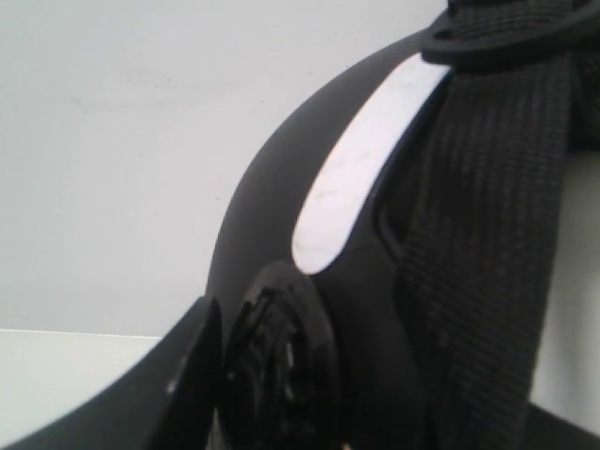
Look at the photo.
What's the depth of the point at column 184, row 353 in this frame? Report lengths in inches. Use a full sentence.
Relative to the camera, the point at column 184, row 353 sits at a depth of 3.5 inches.
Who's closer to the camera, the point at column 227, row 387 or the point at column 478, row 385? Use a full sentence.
Between the point at column 478, row 385 and the point at column 227, row 387, the nearer to the camera turns out to be the point at column 478, row 385.
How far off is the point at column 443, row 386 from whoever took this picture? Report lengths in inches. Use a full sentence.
Relative to the camera, the point at column 443, row 386 sits at a depth of 2.5 inches.
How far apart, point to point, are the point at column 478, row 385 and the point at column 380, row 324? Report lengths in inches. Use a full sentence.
The estimated distance from the point at column 380, row 324 to the point at column 478, row 385 is 0.7 inches.
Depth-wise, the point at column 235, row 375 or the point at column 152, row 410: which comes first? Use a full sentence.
In this photo, of the point at column 235, row 375 and the point at column 152, row 410, the one closer to the camera is the point at column 152, row 410.
